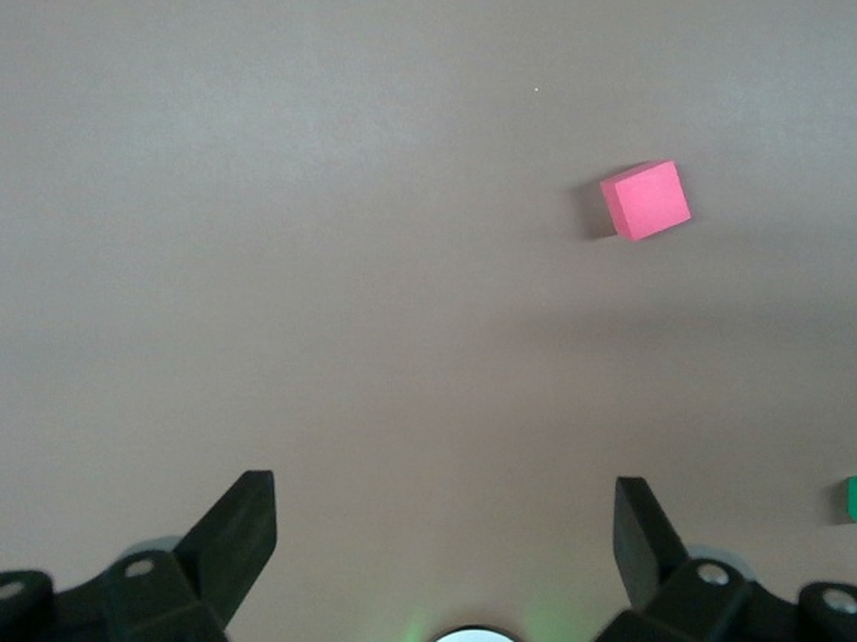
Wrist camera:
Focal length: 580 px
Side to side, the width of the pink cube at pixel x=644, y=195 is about 2.7 in.
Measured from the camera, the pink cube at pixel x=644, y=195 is 21.5 in away.
